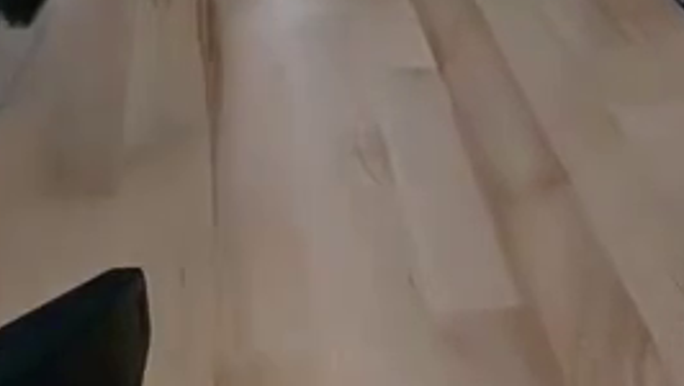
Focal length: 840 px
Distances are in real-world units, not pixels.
From the spot at (x=451, y=364) to the spot at (x=142, y=81) it is 25.0 centimetres.
The distance between the lens and the spot at (x=451, y=364) is 34.3 centimetres.
Measured in 3D, the distance from the spot at (x=137, y=57) to the spot at (x=363, y=335) is 24.0 centimetres.
From where the picture was taken, the spot at (x=142, y=81) is about 47.9 centimetres away.
